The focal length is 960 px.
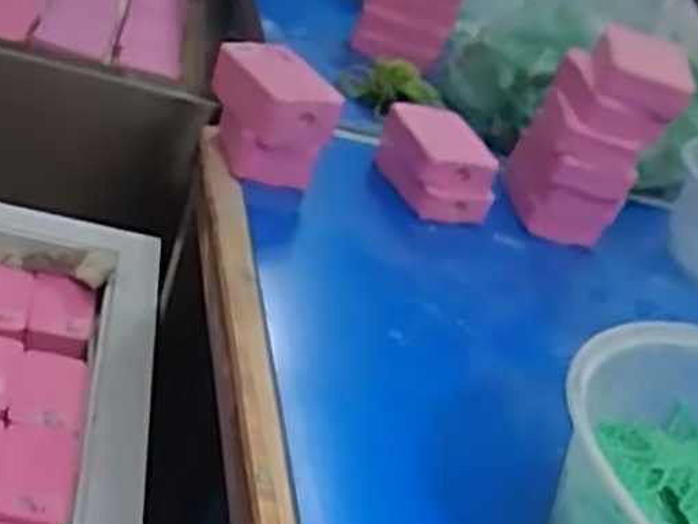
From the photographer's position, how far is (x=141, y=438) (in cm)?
55.8

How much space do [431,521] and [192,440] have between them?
0.61 m

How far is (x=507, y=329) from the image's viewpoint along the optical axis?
1.654 ft

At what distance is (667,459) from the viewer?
0.36 metres

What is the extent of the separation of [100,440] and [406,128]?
0.26 meters

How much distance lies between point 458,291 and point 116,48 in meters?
0.57

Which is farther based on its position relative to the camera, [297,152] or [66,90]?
[66,90]

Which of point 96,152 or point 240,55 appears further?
point 96,152

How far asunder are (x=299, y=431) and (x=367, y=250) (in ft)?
0.53

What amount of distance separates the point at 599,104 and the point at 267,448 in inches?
11.48

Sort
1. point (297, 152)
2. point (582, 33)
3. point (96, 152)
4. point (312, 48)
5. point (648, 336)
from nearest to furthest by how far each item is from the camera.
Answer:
1. point (648, 336)
2. point (297, 152)
3. point (582, 33)
4. point (312, 48)
5. point (96, 152)

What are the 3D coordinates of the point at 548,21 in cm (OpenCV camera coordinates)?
(12.9, -16.2, 71.7)

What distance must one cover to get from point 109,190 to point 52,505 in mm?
470

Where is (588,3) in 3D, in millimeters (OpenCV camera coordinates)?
(149, -166, 694)

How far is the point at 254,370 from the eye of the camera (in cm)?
40.3

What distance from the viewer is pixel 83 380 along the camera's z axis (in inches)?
23.90

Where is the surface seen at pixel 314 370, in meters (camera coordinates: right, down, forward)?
(-0.016, 0.047, 0.417)

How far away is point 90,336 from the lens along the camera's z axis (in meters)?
0.65

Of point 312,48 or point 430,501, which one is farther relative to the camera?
point 312,48

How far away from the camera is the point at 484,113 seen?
0.72 m

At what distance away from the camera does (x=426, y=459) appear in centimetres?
40.6

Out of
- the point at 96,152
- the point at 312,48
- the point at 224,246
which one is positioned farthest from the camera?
the point at 96,152

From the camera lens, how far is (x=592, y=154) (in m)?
0.58
